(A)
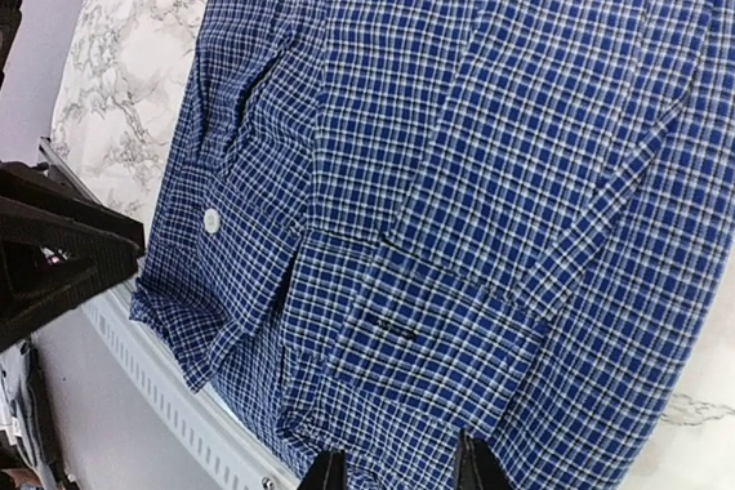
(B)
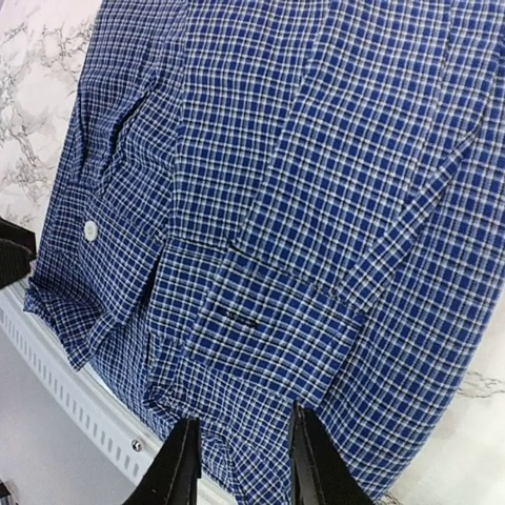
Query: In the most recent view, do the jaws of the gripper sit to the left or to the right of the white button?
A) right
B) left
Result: A
